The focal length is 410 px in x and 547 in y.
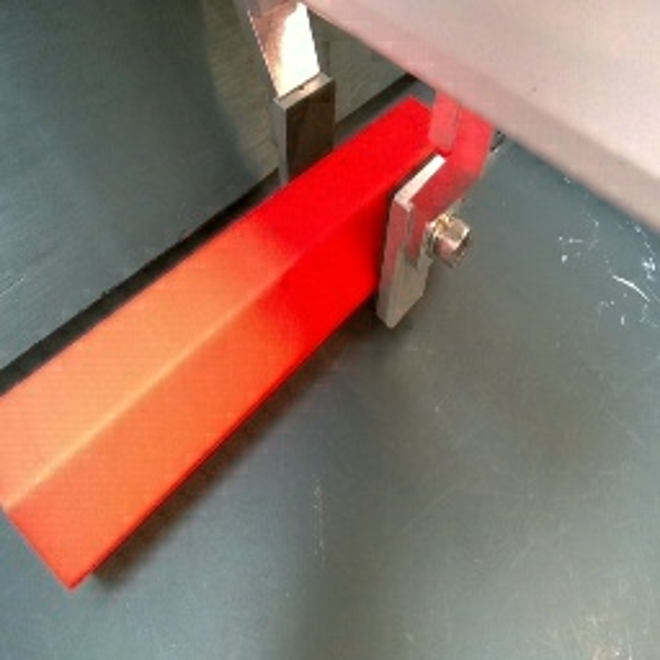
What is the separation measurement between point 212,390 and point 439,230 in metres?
0.073

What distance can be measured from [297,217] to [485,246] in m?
0.088

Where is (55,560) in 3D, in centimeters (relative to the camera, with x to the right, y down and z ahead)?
(-6.2, 4.0, 9.3)

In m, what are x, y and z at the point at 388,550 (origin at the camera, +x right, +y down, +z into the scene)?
(0.018, 0.045, 0.112)

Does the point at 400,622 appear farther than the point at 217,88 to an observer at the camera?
No

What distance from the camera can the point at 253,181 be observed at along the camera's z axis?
6.73 inches

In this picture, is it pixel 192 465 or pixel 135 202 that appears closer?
pixel 192 465

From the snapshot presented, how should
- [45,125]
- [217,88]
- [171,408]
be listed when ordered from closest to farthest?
[171,408]
[45,125]
[217,88]

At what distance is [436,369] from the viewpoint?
140 millimetres

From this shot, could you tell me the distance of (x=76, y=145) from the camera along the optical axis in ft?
0.443

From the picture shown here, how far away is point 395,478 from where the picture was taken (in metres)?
0.122

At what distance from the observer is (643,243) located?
0.559 ft

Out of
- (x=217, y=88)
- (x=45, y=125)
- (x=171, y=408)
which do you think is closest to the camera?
(x=171, y=408)

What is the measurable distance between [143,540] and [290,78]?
116 mm

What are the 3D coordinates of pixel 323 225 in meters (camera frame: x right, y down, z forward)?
(0.000, -0.024, 0.122)

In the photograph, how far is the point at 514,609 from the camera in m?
0.106

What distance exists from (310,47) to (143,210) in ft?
0.242

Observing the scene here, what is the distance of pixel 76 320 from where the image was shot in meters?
0.139

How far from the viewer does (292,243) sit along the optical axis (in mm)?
118

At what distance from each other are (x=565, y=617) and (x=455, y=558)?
0.029 m

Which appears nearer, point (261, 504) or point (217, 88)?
point (261, 504)

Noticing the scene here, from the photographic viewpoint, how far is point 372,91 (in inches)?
8.03

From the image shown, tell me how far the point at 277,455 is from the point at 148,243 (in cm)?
7.8
